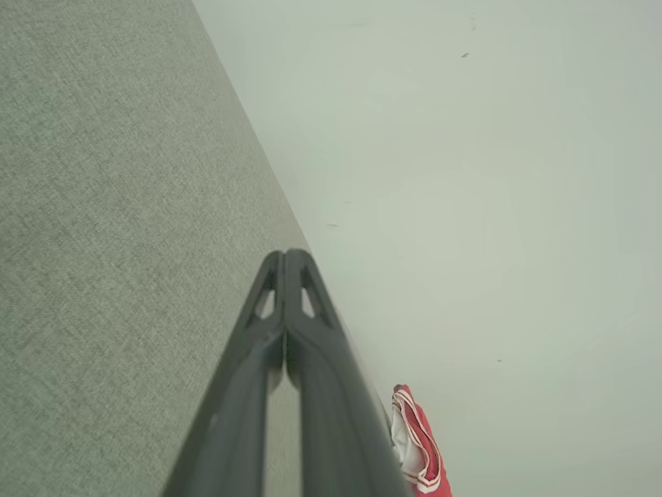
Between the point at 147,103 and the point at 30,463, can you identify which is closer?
the point at 30,463

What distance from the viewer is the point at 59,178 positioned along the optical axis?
0.564 ft

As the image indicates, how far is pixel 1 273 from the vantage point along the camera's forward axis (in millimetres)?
138

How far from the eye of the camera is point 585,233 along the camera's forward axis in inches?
27.96

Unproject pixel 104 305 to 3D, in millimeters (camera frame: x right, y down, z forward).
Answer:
(-102, 26, 180)

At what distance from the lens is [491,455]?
1.00 metres

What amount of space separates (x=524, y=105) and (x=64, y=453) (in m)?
0.65

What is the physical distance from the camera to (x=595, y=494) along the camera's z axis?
3.300 ft

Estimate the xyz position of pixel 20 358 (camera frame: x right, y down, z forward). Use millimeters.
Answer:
(-112, 40, 139)

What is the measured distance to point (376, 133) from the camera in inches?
24.55

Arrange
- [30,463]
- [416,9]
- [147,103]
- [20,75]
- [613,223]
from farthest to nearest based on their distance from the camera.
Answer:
[613,223], [416,9], [147,103], [20,75], [30,463]

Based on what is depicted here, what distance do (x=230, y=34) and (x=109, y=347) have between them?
1.641 feet

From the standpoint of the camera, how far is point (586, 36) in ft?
1.86

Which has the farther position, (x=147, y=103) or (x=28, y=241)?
(x=147, y=103)

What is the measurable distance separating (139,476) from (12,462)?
60 mm

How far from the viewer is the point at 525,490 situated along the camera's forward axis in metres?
1.07

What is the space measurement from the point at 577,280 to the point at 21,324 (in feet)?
2.67

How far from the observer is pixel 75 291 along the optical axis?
6.57 inches

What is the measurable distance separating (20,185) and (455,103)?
0.57m

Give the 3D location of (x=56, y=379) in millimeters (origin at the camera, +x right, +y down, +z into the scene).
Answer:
(-105, 51, 150)

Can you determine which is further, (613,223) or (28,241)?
(613,223)

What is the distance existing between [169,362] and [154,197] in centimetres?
9.5

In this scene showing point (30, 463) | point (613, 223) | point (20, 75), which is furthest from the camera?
point (613, 223)
